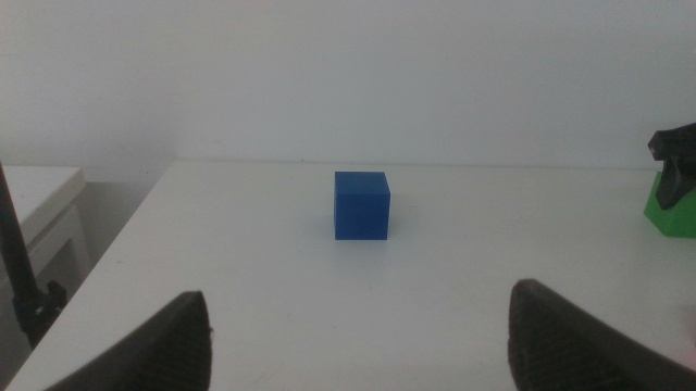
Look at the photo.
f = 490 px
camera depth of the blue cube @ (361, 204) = 467mm.
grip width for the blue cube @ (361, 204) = 53mm.
